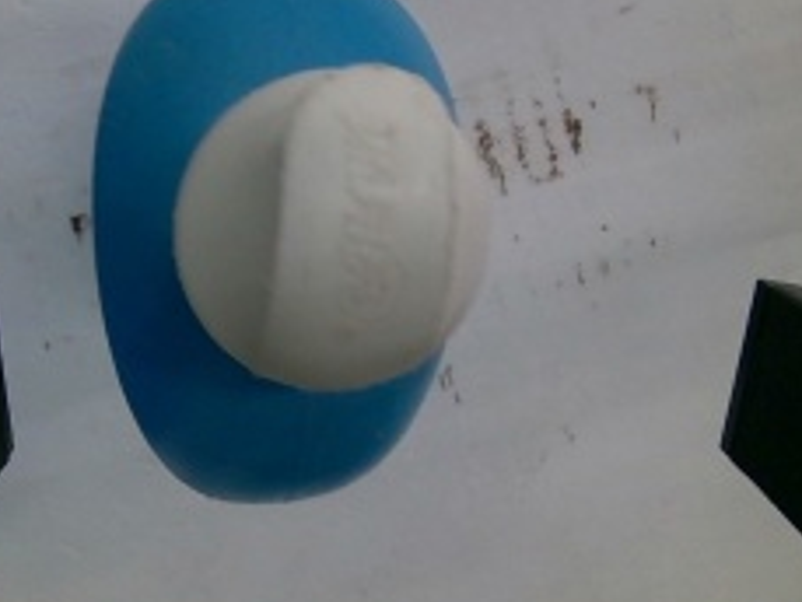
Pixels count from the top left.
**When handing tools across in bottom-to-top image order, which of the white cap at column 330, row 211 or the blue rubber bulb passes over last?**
the blue rubber bulb

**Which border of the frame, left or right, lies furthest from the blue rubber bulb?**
right

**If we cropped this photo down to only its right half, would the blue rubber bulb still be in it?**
no

